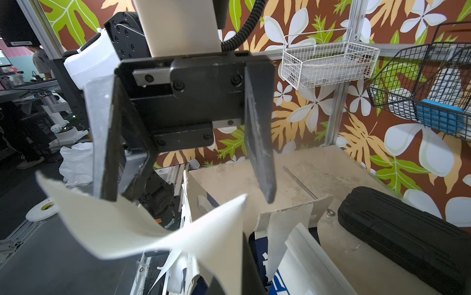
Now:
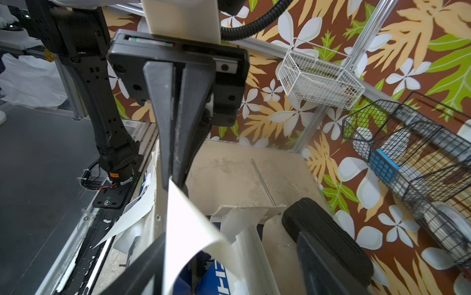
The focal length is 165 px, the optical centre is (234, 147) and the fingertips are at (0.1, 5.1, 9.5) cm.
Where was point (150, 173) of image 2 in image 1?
[184, 203]
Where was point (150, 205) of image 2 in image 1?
[189, 233]
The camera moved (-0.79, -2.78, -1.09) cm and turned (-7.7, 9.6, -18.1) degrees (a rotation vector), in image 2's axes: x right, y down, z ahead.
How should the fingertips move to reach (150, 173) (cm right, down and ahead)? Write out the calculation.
Same point in image 1: (184, 203)
Lens distortion: small, but non-square pixels can throw off triangulation
Depth by eye ≈ 30.1 cm
Right of the camera ≈ -15.3 cm
Down from the camera ≈ 4.5 cm
Offset = (right, down, depth) − fingertips = (-15.3, 4.5, 30.1) − (0.1, 5.1, 9.5) = (-15.4, -0.6, 20.6) cm
Would the fingertips close on that exact spot? no
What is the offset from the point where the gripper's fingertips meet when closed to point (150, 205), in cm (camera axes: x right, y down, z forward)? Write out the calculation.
Same point in image 1: (189, 233)
Lens distortion: small, but non-square pixels can throw off triangulation
Depth by eye ≈ 22.9 cm
Right of the camera ≈ -11.6 cm
Down from the camera ≈ 7.6 cm
Offset = (right, down, depth) − fingertips = (-11.6, 7.6, 22.9) − (0.1, 5.1, 9.5) = (-11.7, 2.5, 13.4) cm
Would the fingertips close on that exact spot? no
